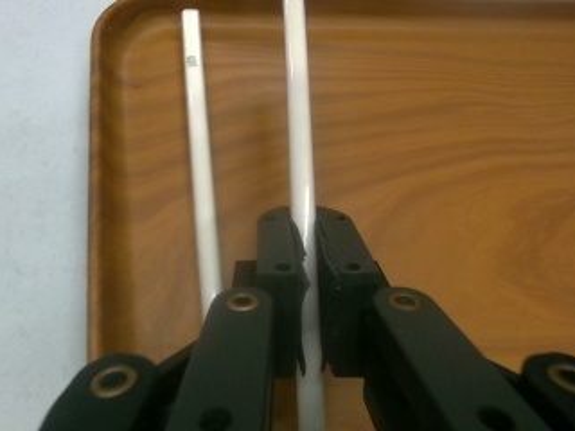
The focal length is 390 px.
Input: Tell me how far into the scene point <33, 246> sits, measured from the camera.
(a) 8.3 in (b) 16.1 in (c) 4.3 in
Output: (c) 4.3 in
Input: Tell me how far into the scene point <353, 367> sits, measured from the camera.
(a) 1.6 in (b) 5.8 in (c) 3.1 in
Output: (c) 3.1 in
Input: Tell me how far into the scene point <223, 270> sits, measured from the camera.
(a) 11.0 in (b) 4.5 in (c) 17.1 in (d) 7.1 in
Output: (b) 4.5 in
Input: Tell me how far into the scene point <383, 315> sits, measured from the camera.
(a) 1.3 in (b) 0.6 in (c) 5.5 in (d) 2.7 in
Output: (d) 2.7 in
Input: Tell me how far into the scene point <324, 184> sits, measured from the camera.
(a) 2.1 in (b) 1.3 in (c) 3.4 in (d) 5.4 in
Output: (d) 5.4 in
